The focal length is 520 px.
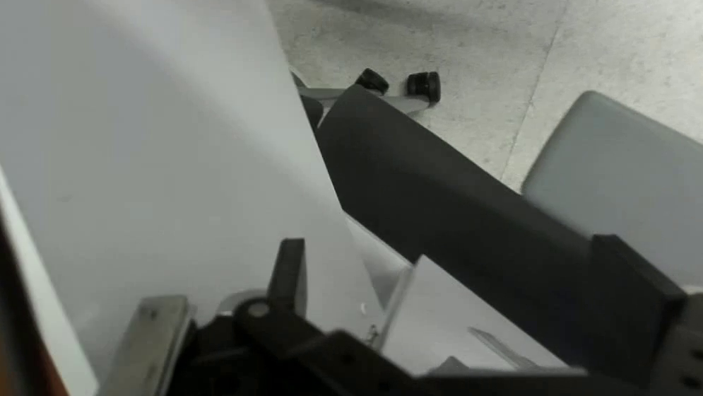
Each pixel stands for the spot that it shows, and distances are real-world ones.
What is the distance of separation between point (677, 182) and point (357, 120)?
27.0 cm

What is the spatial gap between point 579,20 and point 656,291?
2.612 ft

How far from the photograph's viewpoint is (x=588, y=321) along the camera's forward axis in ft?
1.25

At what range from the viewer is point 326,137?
458 millimetres

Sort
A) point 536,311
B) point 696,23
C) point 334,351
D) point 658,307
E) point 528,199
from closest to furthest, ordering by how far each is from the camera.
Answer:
point 334,351 → point 658,307 → point 528,199 → point 536,311 → point 696,23

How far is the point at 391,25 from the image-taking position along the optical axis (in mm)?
882

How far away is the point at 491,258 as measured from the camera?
39.9 cm

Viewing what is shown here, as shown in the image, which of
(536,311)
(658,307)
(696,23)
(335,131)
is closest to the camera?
(658,307)

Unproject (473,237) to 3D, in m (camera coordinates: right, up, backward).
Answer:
(0.094, -0.031, -0.402)

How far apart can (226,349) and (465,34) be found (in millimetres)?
831

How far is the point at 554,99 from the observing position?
840 mm

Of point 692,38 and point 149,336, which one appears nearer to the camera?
point 149,336

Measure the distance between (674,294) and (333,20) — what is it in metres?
0.85

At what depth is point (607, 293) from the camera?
0.488 ft

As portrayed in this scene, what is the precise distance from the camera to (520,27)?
32.73 inches

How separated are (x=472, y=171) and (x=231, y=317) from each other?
0.32 metres

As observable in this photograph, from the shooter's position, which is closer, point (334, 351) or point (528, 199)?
point (334, 351)

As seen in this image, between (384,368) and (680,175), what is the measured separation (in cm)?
18.1

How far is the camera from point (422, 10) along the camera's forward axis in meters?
0.86

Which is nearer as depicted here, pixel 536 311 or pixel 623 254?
pixel 623 254

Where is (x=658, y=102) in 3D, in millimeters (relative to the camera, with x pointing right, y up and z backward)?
(475, 147, -802)

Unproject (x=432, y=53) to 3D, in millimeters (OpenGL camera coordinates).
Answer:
(137, 244, -875)

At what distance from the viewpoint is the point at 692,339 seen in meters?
0.10
